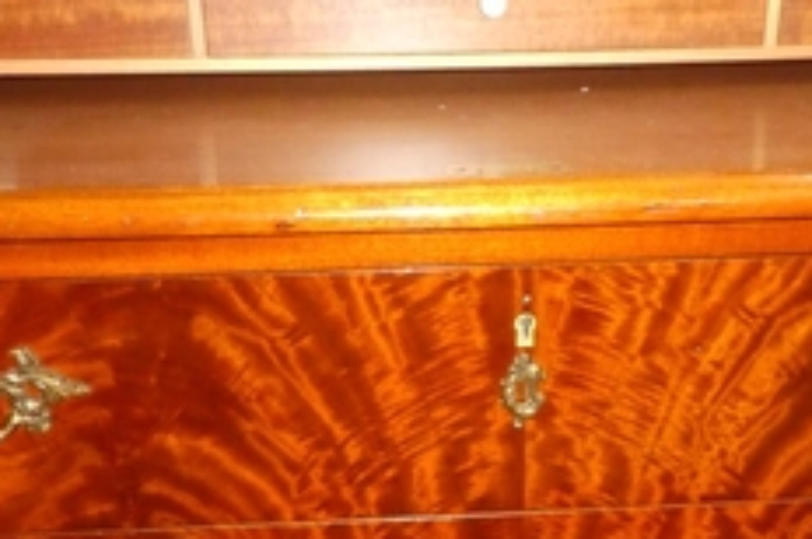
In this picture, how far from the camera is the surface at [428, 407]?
87.0 cm
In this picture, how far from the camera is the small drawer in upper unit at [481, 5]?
100.7 cm
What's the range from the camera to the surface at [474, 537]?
90.6 cm
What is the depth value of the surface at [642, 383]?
87.4 cm
